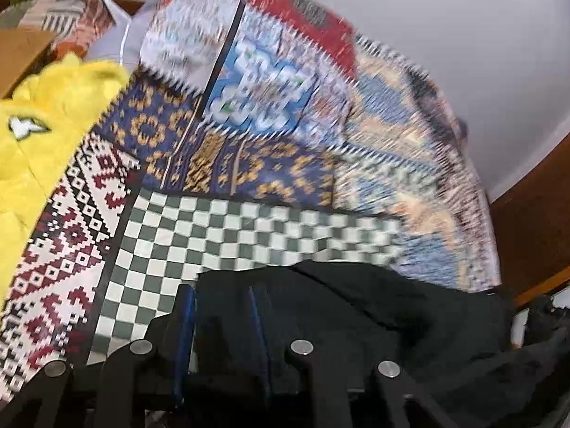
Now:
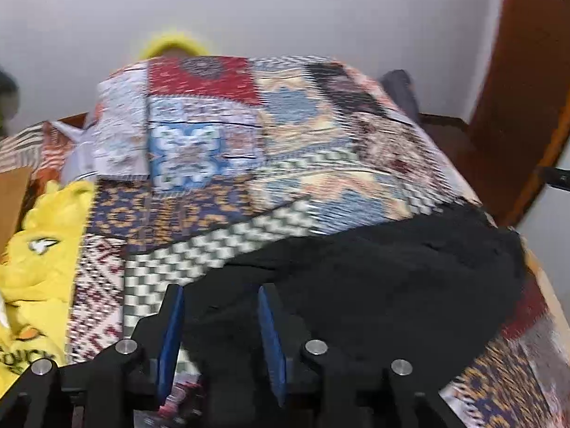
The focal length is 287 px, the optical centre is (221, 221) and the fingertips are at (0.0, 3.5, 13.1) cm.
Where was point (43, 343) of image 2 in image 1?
out of view
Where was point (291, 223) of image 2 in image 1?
[373, 243]
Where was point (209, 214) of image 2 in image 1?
[272, 179]
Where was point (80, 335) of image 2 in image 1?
[30, 288]
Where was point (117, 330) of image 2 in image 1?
[87, 298]
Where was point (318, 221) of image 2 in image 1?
[402, 256]
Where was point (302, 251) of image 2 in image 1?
[397, 297]
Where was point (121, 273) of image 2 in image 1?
[119, 210]
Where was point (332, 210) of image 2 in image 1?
[417, 249]
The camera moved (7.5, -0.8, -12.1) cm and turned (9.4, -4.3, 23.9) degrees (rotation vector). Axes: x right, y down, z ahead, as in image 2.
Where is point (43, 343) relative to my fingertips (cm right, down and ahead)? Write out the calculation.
Same point in image 1: out of view, so can't triangulate
Depth ≈ 25.2 cm
Right of the camera ≈ -19.7 cm
Down from the camera ≈ 13.4 cm
Offset = (right, down, depth) - fingertips = (-19.7, 13.4, 25.2) - (0.0, 3.5, 13.1) = (-19.7, 9.9, 12.1) cm
Between the fingers? no
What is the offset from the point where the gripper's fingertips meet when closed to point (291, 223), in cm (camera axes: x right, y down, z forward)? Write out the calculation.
Same point in image 1: (373, 243)
Lens distortion: too large to triangulate
Depth ≈ 35.3 cm
Right of the camera = (x - centre x) × depth / focal length = (291 - 221) × 35.3 / 287 = 8.6 cm
Down from the camera = (y - centre y) × depth / focal length = (223 - 221) × 35.3 / 287 = 0.2 cm
Offset = (right, down, depth) - fingertips = (8.6, 0.2, 35.3) - (0.0, 3.5, 13.1) = (8.6, -3.3, 22.2) cm
Between the fingers? no
